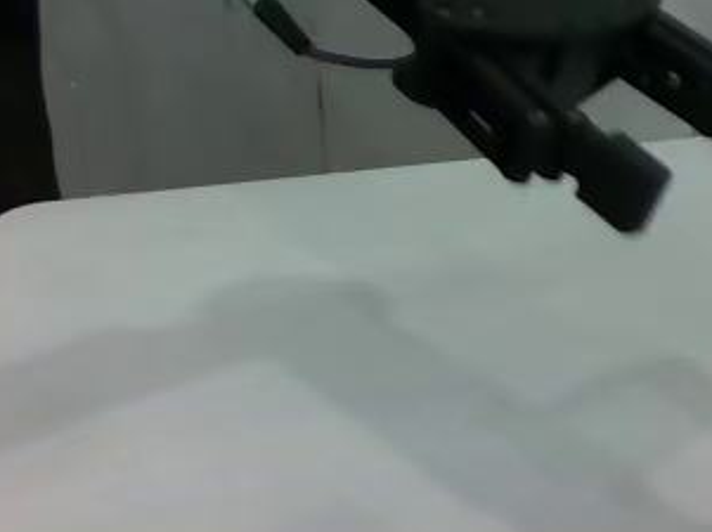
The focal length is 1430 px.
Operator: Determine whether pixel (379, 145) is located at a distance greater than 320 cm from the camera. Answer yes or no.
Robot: no
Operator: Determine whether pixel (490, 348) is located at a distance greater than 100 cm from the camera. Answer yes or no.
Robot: no
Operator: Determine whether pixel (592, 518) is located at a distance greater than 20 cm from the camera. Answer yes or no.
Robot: yes
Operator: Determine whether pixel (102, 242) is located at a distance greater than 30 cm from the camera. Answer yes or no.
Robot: yes
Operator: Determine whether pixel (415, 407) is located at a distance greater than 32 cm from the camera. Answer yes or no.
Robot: yes
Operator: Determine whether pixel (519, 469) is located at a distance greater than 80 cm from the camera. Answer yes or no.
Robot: no
